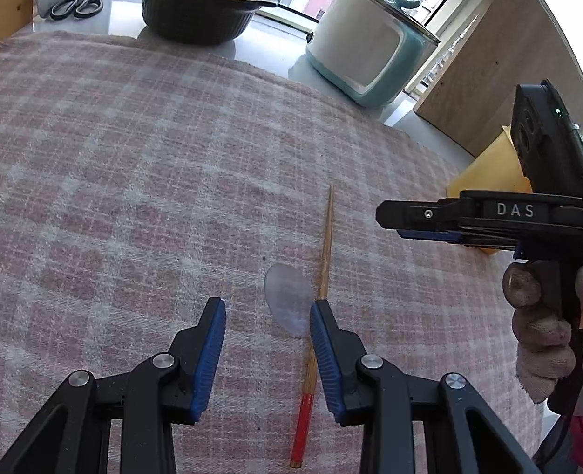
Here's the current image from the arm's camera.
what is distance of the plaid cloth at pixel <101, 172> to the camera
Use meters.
0.165m

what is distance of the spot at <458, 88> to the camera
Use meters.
0.441m

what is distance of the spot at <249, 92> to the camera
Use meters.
0.275m

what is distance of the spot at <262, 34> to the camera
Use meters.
0.382m

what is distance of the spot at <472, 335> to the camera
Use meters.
0.267m

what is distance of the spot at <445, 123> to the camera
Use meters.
0.508m

